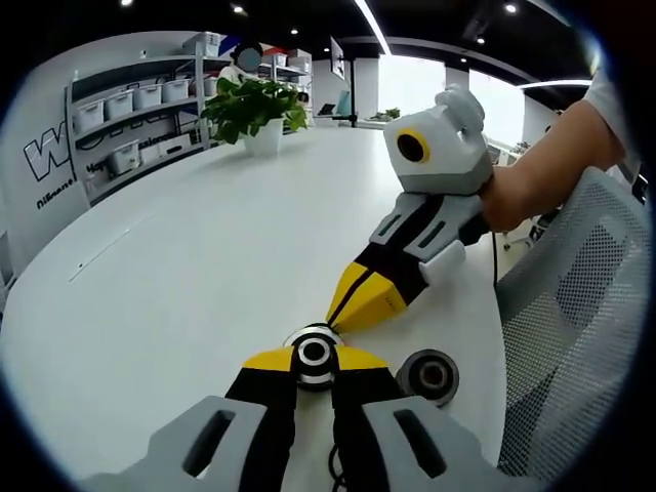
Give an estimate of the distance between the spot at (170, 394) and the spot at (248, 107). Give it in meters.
0.712m
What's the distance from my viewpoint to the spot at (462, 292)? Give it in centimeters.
18.0cm
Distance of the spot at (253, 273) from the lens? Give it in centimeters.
21.0cm
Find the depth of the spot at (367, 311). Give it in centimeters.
12.6cm
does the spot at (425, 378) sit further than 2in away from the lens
Yes
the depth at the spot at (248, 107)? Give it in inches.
21.1in
